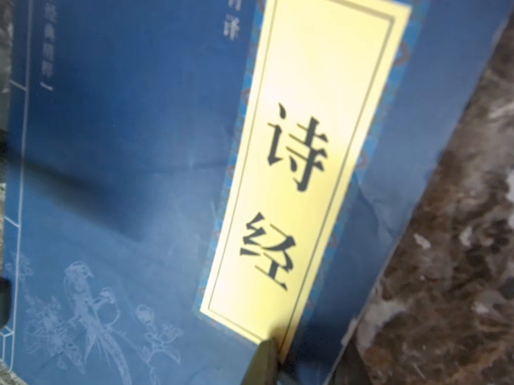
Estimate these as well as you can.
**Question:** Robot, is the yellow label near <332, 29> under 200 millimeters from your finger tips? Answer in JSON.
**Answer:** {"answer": true}

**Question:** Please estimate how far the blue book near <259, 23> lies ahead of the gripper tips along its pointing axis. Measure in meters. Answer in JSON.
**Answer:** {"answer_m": 0.022}

